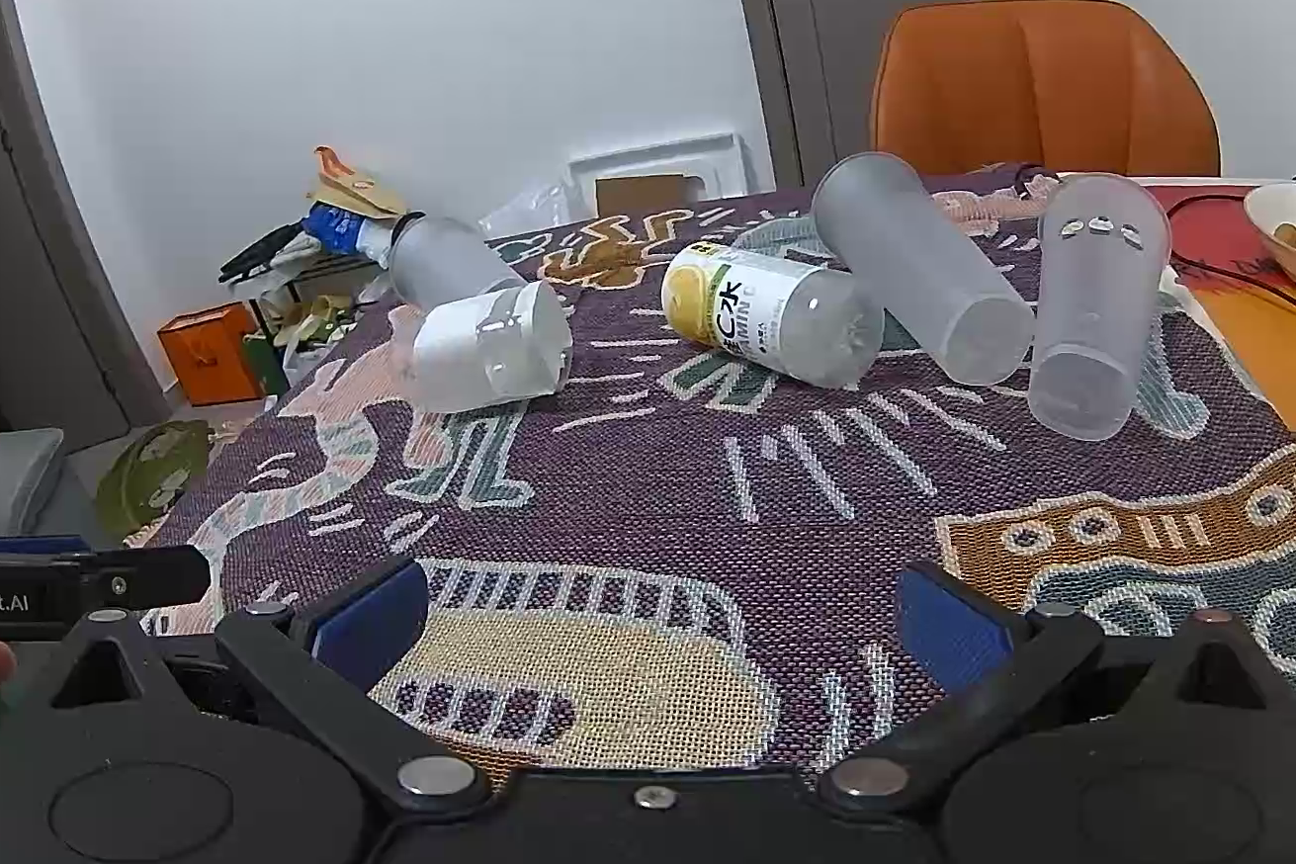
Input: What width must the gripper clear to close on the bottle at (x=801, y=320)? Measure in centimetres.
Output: 5.7
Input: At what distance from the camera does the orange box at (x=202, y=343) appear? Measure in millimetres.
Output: 2243
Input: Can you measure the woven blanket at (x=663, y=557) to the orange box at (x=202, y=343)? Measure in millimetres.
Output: 2512
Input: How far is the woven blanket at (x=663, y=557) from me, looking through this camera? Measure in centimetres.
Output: 31.4
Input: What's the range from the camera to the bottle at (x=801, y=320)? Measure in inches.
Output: 14.5
